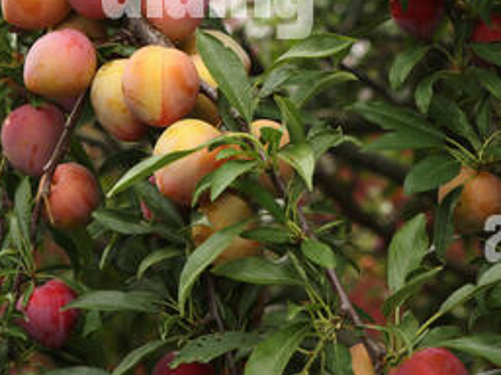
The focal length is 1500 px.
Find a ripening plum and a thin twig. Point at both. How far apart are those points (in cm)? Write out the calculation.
Ripening plum: pixel (114, 104), depth ≈ 90.8 cm
Thin twig: pixel (335, 282), depth ≈ 82.0 cm
Offset across the image ≈ 15.6 cm
Depth offset = 90.8 - 82.0 = 8.8 cm
Distance = sqrt(offset across the image^2 + depth offset^2) = sqrt(15.6^2 + 8.8^2) = 17.9 cm
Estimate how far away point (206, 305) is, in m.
0.895
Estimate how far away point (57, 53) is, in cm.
90.9
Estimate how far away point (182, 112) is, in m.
0.886
